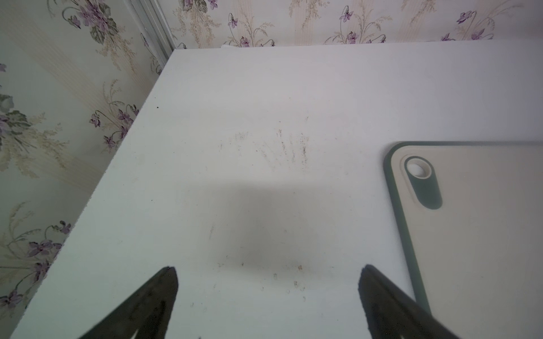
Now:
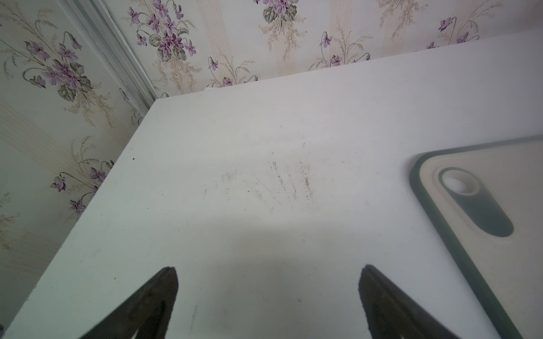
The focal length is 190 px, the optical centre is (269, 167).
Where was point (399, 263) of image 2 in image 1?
[358, 216]
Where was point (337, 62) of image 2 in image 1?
[353, 39]
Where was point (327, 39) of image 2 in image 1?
[348, 14]
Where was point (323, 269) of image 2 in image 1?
[304, 213]
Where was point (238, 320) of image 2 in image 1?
[242, 236]
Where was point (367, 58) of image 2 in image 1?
[383, 39]
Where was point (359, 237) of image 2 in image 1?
[334, 196]
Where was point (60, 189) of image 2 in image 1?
[96, 125]
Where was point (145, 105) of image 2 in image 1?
[163, 54]
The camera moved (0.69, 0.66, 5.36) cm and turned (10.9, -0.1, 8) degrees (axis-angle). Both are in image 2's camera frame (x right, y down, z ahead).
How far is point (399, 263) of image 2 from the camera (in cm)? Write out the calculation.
In image 1: (358, 216)
Lens distortion: small, but non-square pixels can throw off triangulation
Depth ≈ 15.4 cm
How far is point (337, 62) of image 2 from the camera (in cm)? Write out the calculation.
In image 1: (353, 39)
Lens distortion: small, but non-square pixels can throw off triangulation
Depth ≈ 40.3 cm
